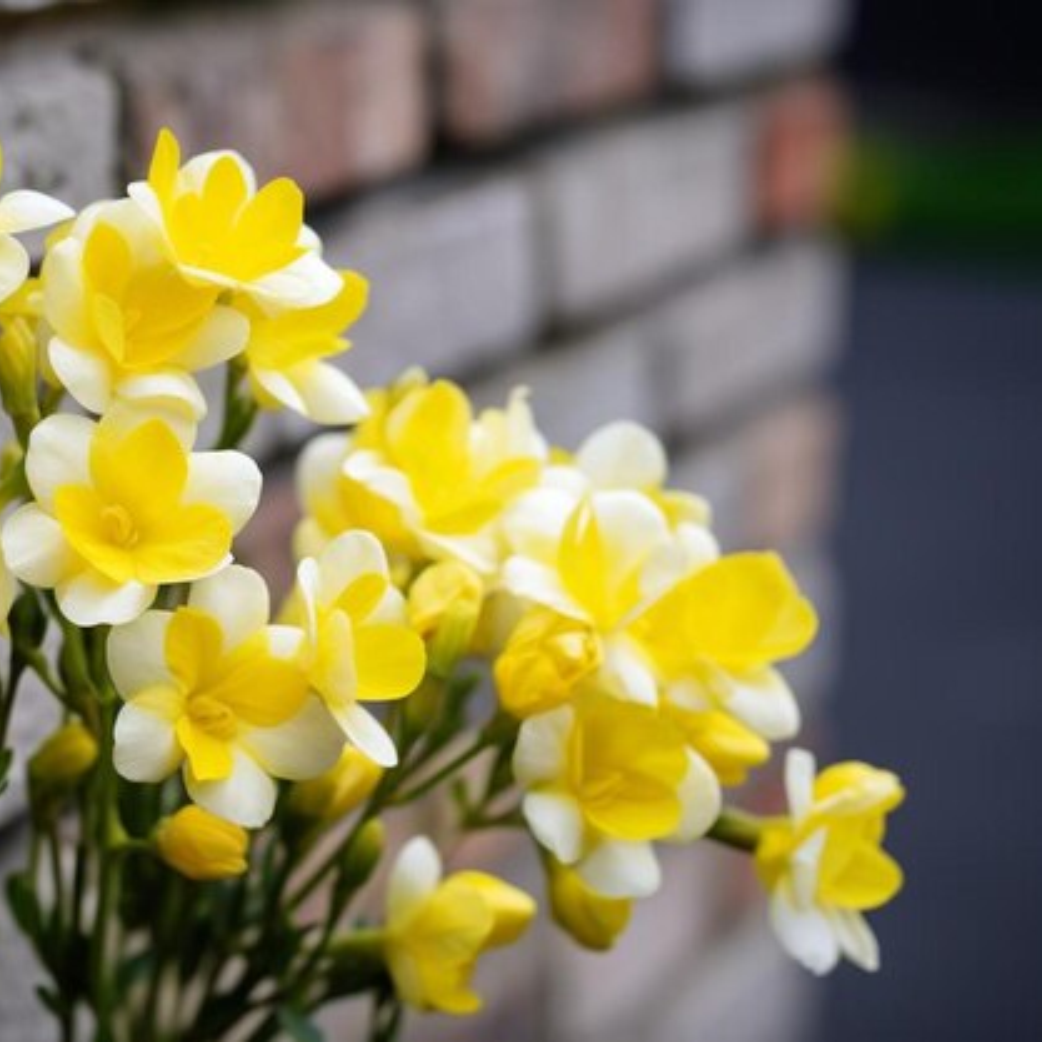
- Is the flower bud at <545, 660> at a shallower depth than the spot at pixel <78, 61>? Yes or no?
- Yes
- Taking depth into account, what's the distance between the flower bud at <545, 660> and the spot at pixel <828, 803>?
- About 8.7cm
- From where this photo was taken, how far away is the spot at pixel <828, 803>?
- About 81.4cm
